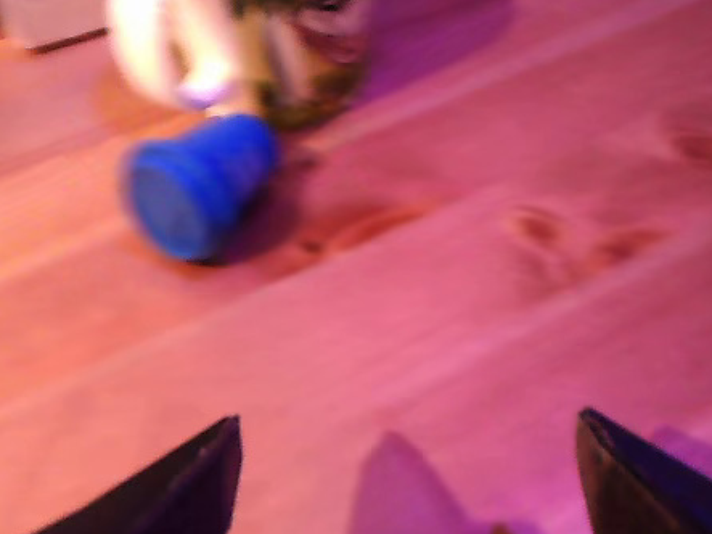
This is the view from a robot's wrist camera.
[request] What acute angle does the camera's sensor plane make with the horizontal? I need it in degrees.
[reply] 42
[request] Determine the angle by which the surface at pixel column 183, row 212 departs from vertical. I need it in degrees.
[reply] 11
